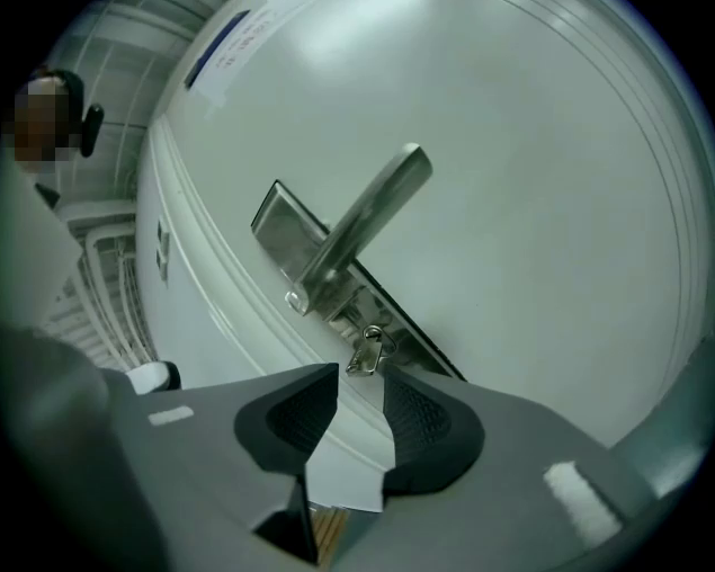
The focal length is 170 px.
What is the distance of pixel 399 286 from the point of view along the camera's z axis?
0.501 ft

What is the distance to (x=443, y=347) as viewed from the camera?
15.3 centimetres

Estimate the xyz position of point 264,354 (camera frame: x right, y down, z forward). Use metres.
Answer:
(-0.137, 0.101, 0.223)

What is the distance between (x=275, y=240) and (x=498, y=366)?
0.276m

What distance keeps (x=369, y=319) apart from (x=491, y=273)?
0.116 metres

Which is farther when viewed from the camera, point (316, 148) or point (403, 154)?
point (316, 148)

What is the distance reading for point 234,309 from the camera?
0.732 feet

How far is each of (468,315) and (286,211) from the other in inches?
8.04

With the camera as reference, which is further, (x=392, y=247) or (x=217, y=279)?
(x=217, y=279)

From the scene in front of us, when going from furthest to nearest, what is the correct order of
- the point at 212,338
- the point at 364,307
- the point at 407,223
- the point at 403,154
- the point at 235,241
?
the point at 212,338, the point at 235,241, the point at 364,307, the point at 407,223, the point at 403,154

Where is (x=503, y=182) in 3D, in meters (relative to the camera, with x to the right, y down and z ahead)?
(0.117, -0.082, 0.097)

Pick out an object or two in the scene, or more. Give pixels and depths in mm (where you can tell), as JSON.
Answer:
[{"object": "lever handle", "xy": [368, 216], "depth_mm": 82}, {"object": "steel lock plate", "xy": [293, 226], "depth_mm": 161}, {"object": "small silver key", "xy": [366, 349]}]

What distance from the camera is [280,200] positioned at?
15.6 cm

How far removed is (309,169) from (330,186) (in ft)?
0.105

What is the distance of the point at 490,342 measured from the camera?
0.449ft

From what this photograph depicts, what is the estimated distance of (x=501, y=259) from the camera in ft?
0.379

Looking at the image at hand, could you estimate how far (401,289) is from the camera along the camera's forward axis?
15.3cm

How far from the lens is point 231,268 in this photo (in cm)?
21.8
